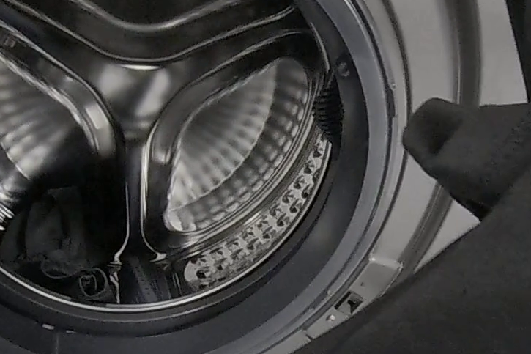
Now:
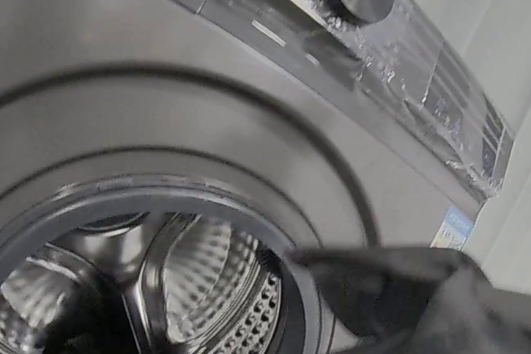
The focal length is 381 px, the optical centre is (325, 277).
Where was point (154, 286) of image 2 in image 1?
[163, 160]
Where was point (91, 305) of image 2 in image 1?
[86, 161]
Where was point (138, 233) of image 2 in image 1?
[163, 83]
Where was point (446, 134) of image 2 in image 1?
out of view
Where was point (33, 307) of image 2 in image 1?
[17, 139]
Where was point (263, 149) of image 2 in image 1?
out of view
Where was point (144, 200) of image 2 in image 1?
out of view
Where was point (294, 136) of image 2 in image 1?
out of view
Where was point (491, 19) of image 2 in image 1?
out of view
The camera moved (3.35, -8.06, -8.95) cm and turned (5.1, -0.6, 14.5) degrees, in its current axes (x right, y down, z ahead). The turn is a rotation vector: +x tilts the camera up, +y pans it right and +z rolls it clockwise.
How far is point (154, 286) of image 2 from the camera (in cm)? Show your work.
Same point in image 1: (163, 160)
Lens distortion: too large to triangulate
Depth ≈ 56.6 cm
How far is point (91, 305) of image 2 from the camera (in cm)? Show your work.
Same point in image 1: (86, 161)
Lens distortion: too large to triangulate
Depth ≈ 52.2 cm
